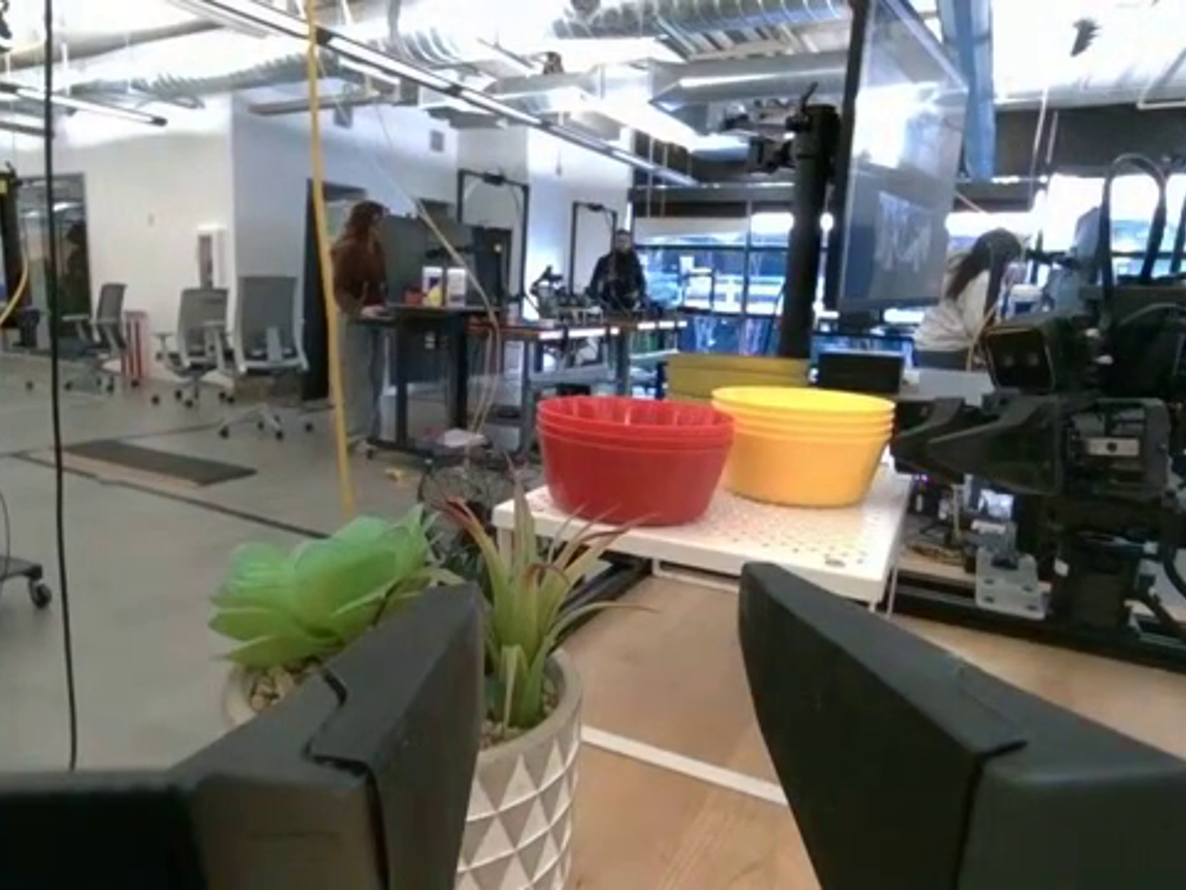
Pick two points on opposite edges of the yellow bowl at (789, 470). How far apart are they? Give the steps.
True size ≈ 4.4 cm
Edge pixels: (802, 506), (806, 439)
Apparent size = √((806 - 802)² + (506 - 439)²) = 67 px
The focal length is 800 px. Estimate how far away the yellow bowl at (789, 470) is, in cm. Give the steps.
Depth = focal length × true size / apparent size = 800 × 4.4 / 67 = 52.5 cm
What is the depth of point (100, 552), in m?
3.17
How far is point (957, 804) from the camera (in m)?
0.06
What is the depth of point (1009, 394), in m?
0.54
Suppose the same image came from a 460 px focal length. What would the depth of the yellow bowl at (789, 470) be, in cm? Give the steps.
Depth = focal length × true size / apparent size = 460 × 4.4 / 67 = 30.2 cm
